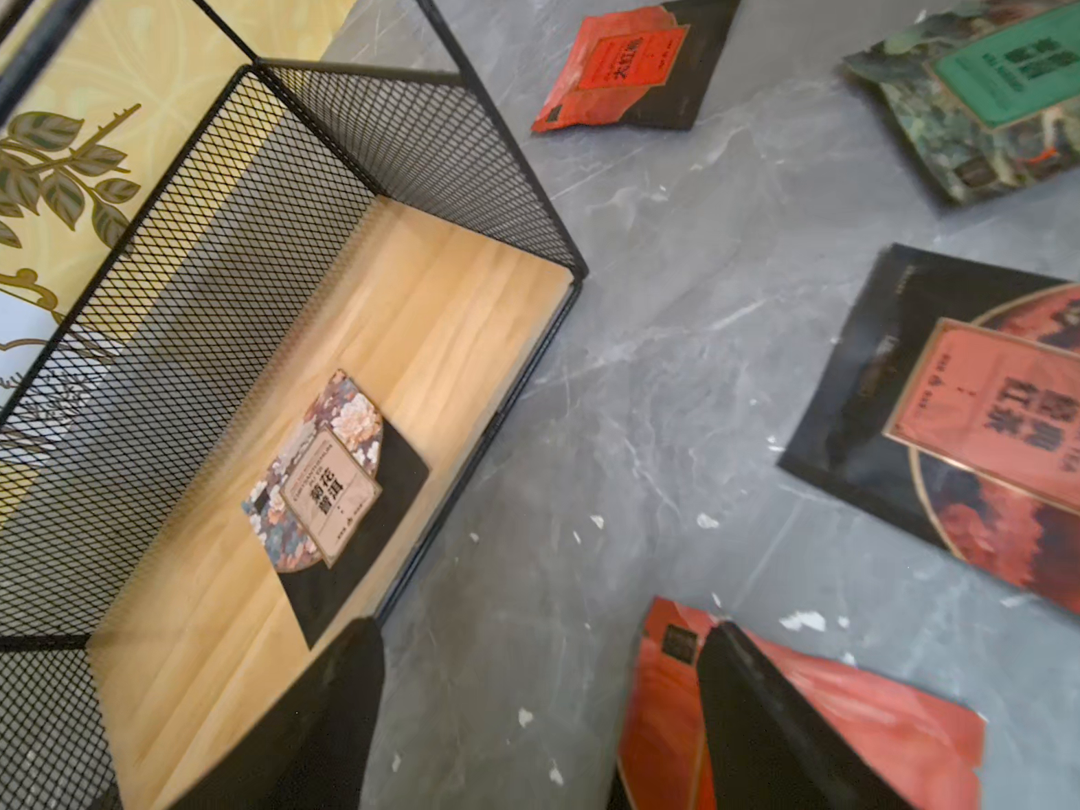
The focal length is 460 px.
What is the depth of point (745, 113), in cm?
19.8
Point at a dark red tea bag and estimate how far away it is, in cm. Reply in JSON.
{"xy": [1026, 442], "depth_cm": 12.0}
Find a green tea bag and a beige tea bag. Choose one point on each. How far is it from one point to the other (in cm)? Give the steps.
Green tea bag: at (1011, 93), depth: about 14.9 cm
Beige tea bag: at (325, 481), depth: about 20.4 cm
Offset across the image: about 27.8 cm
Depth offset = 20.4 - 14.9 = 5.5 cm
Straight-line distance = sqrt(offset across the image^2 + depth offset^2) = sqrt(27.8^2 + 5.5^2) = 28.3 cm
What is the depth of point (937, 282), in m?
0.142
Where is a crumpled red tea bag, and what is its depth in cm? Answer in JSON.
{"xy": [869, 720], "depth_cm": 11.5}
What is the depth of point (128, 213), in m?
0.393
